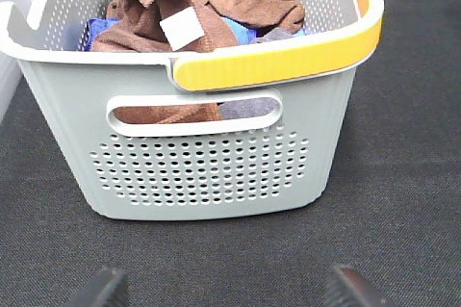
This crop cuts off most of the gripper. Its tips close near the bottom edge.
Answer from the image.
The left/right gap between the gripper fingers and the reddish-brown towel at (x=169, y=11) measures 4cm to the left.
